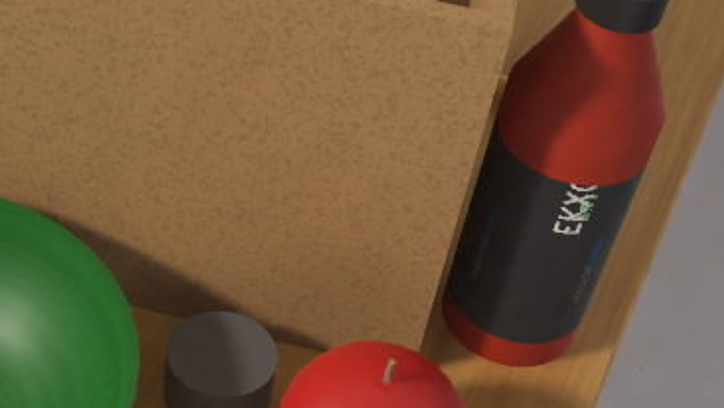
Prompt: Please estimate how far the cylinder located at x=219, y=373 lies from the bottle located at x=561, y=168. I need it in millimetres.
Response: 145

Prompt: Range to the surface at x=115, y=316, in millimetres?
Response: 489

Prompt: How far away does the bottle located at x=561, y=168 sit from the point where this was shot, in millimetres?
Response: 493

Prompt: Note to self: check how much farther the surface at x=693, y=184 is from the camera than the surface at x=630, y=359. I need it in millimetres.
Response: 282

Prompt: Give the depth of the cylinder located at x=219, y=373 relative to the camera. I need it in millimetres.
Response: 508

Prompt: dist the surface at x=133, y=223 to the surface at x=139, y=101, in millimetres?
Response: 61

Prompt: what is distance of the surface at x=133, y=223 to the camera
I need it in millimetres.
Response: 525

